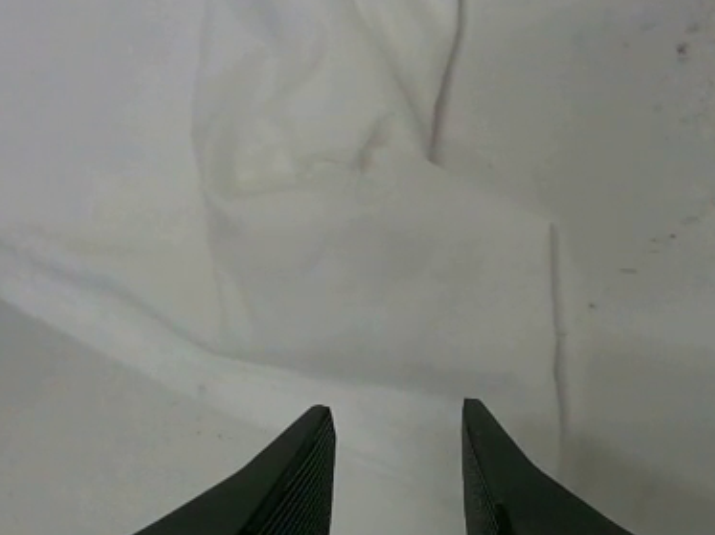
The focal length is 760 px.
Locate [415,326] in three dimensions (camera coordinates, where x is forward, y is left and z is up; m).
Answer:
(0.204, -0.016, -0.016)

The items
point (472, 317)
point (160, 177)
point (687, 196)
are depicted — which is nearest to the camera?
point (687, 196)

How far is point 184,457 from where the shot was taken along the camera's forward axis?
0.264 m

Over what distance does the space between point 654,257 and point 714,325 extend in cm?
2.0

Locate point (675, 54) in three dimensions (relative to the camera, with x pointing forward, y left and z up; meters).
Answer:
(0.162, -0.069, 0.046)

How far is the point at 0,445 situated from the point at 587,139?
0.291 meters

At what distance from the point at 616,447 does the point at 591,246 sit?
4.7cm

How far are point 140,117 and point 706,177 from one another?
0.195 meters

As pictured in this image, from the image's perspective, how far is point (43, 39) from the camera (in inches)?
12.43

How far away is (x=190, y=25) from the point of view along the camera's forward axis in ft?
0.856

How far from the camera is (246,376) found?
0.803ft

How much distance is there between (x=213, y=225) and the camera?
0.254 meters

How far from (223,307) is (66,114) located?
11.4 cm

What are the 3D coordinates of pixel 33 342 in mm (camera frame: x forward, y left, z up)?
(323, 134, -32)

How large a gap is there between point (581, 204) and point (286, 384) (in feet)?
0.354

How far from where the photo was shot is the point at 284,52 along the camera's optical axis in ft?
0.768

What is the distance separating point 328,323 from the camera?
8.79 inches

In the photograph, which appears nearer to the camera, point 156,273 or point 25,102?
point 156,273

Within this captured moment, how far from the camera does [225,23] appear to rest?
250mm

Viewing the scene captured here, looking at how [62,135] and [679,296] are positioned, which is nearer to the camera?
[679,296]

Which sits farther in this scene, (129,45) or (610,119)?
(129,45)

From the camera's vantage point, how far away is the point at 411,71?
8.09 inches

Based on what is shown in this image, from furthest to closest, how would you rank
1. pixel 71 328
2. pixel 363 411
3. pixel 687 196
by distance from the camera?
pixel 71 328
pixel 363 411
pixel 687 196
